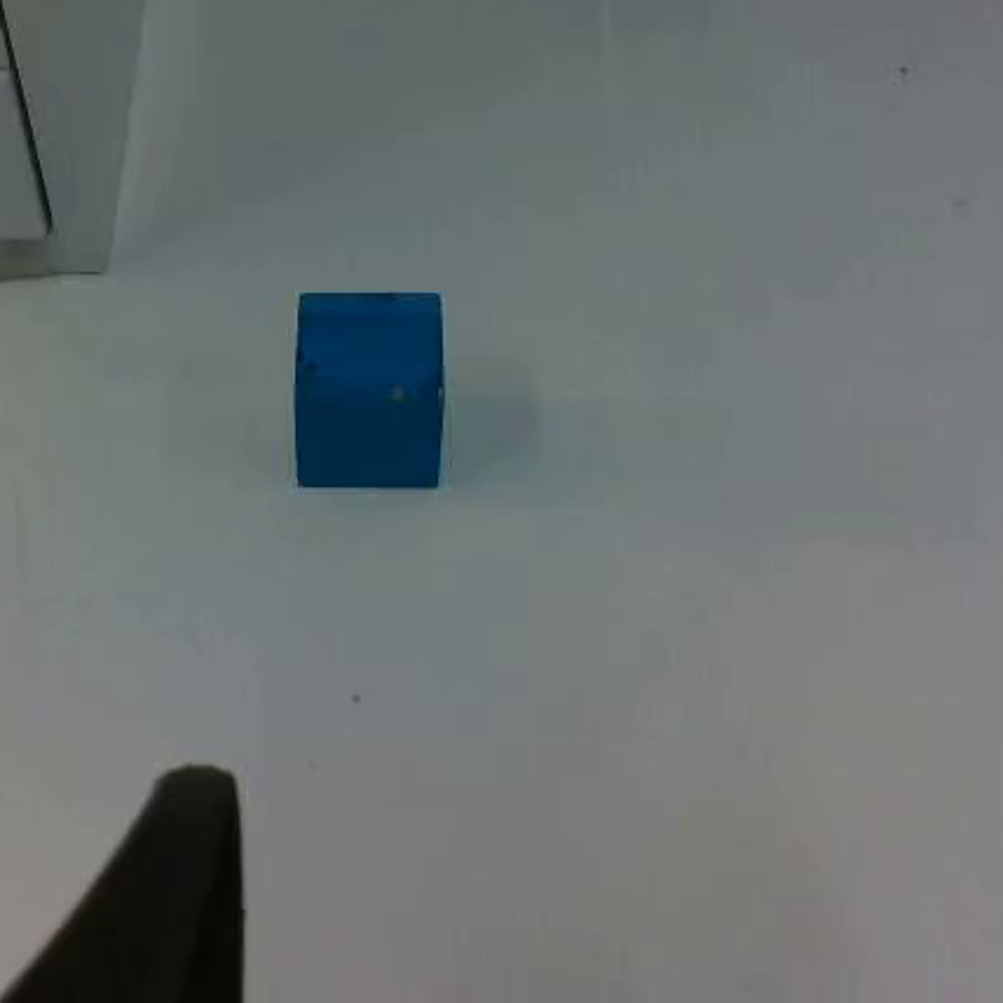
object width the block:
0.05m
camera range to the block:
0.47m
